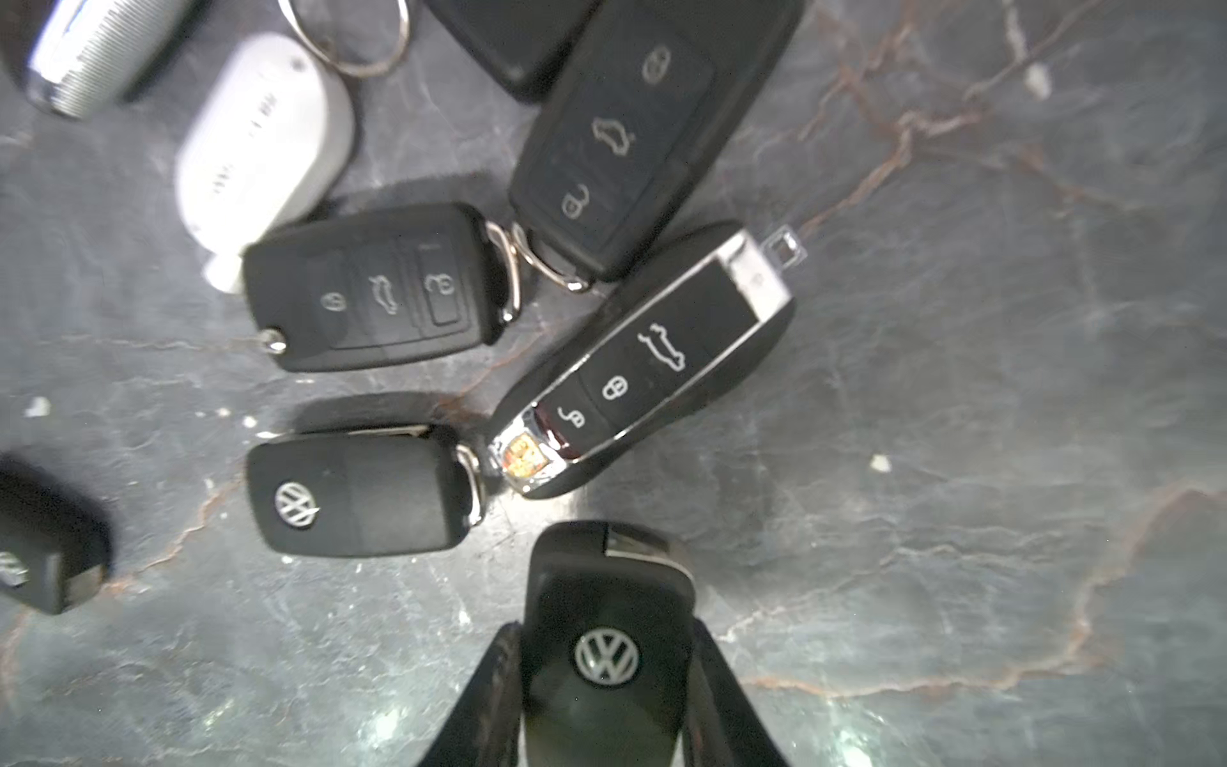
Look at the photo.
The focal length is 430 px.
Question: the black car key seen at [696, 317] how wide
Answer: My estimate is 27mm.

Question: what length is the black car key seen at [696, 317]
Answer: I'd guess 77mm.

